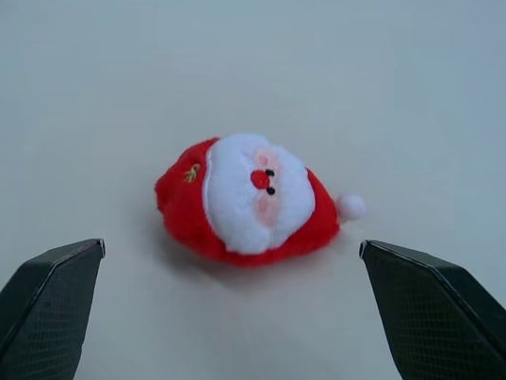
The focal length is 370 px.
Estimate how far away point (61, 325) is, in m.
0.073
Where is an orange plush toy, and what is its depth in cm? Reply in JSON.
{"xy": [238, 200], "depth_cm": 14.7}
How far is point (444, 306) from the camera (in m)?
0.067
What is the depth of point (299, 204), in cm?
15.7
